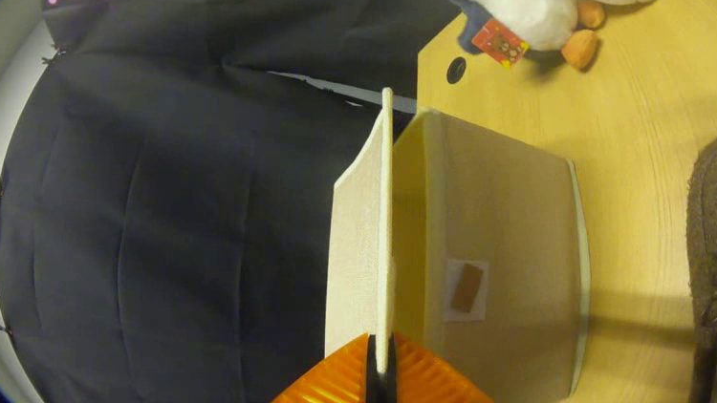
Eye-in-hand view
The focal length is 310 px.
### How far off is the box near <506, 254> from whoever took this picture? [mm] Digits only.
200

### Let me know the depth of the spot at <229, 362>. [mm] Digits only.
710

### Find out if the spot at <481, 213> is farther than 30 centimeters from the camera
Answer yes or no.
no

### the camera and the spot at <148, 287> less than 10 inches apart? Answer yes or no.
no

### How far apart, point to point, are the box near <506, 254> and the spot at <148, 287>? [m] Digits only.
0.851

